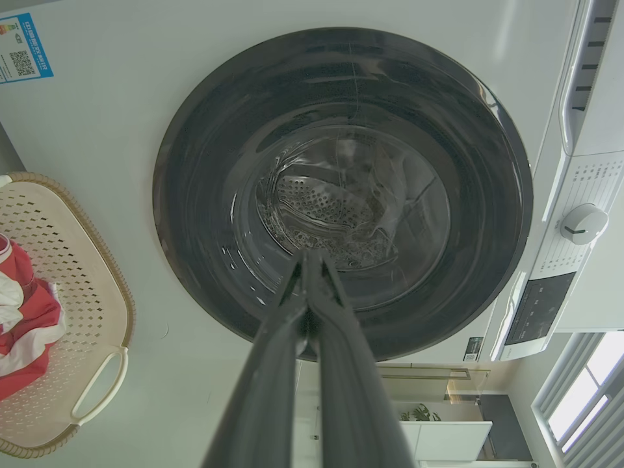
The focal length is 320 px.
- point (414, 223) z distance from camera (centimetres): 46.8
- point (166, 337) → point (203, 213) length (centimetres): 30.6
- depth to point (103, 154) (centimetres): 42.8
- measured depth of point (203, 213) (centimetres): 44.1
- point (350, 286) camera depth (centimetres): 54.0
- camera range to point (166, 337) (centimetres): 59.7
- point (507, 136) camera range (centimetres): 34.7
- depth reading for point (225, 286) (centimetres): 50.2
